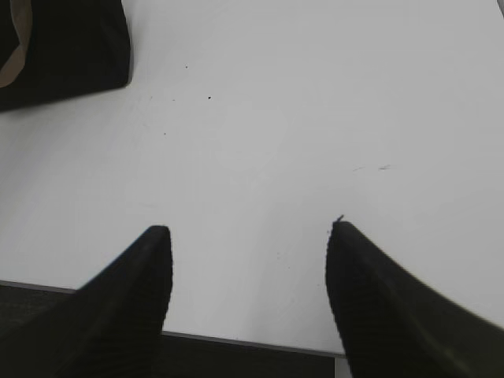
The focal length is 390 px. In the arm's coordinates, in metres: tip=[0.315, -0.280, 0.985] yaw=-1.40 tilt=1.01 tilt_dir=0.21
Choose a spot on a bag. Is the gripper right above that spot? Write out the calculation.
Bag: at (63, 46)
Going straight down, the gripper lands at: (261, 364)
Error right in the picture ≈ -0.211 m
Error up in the picture ≈ 0.313 m
Picture right, in the arm's axes = (cos(yaw), sin(yaw)) = (cos(-1.40), sin(-1.40)) = (0.170, -0.985)
Picture up, in the arm's axes = (-sin(yaw), cos(yaw)) = (0.985, 0.170)
Move = error right × picture right + error up × picture up = -0.211 × (0.170, -0.985) + 0.313 × (0.985, 0.170) = (0.272, 0.261) m
Goal = tip + move = (0.315, -0.280) + (0.272, 0.261) = (0.587, -0.019) m
Length of the move = √(0.272² + 0.261²) = 0.377 m
Lined up (within 0.02 m)? 0.377 ≥ 0.02, so no
